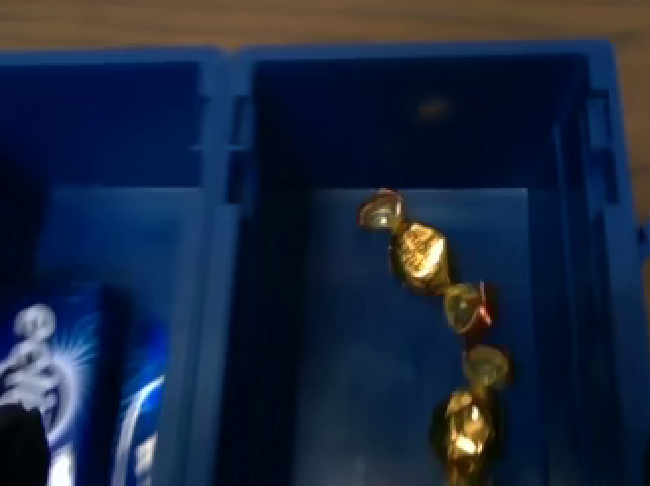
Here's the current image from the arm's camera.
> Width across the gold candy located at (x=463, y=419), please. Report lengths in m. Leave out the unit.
0.021
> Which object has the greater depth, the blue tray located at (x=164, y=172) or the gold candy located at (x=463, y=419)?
blue tray
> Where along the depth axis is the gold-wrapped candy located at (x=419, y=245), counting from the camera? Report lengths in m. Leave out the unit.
0.222
